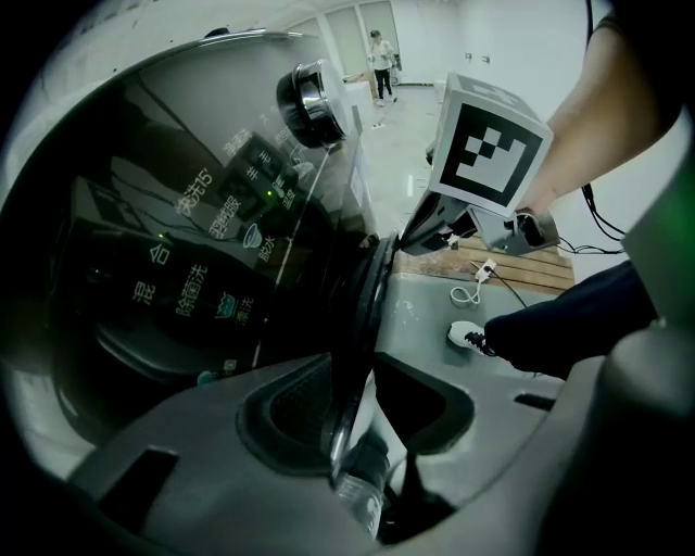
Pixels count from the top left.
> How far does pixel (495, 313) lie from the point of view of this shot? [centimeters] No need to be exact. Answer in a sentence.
Pixel (495, 313) appears at a camera distance of 64 cm.
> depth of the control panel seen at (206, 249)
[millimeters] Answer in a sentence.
From the viewpoint of this photo, the control panel seen at (206, 249) is 41 mm away.
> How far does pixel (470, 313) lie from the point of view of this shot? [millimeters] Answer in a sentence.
The estimated depth of pixel (470, 313) from the camera is 678 mm.
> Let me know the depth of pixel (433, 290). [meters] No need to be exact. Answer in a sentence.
In this image, the depth of pixel (433, 290) is roughly 0.77 m.
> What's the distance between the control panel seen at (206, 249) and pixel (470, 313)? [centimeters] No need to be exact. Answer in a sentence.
Pixel (470, 313) lies at a distance from the control panel seen at (206, 249) of about 91 cm.
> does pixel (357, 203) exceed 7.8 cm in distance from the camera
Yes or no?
Yes
